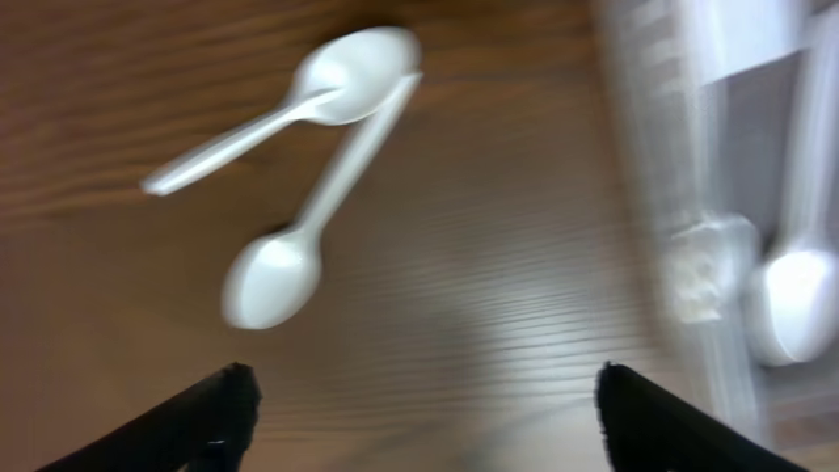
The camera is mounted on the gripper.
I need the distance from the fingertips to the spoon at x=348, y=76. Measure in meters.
0.162 meters

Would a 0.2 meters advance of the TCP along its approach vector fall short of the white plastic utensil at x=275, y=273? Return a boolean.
false

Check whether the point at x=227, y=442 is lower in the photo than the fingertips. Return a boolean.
true

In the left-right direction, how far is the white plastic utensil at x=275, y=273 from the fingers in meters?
0.082 meters to the left

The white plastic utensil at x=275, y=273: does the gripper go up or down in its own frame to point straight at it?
down

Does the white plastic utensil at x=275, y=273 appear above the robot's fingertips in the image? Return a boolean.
true

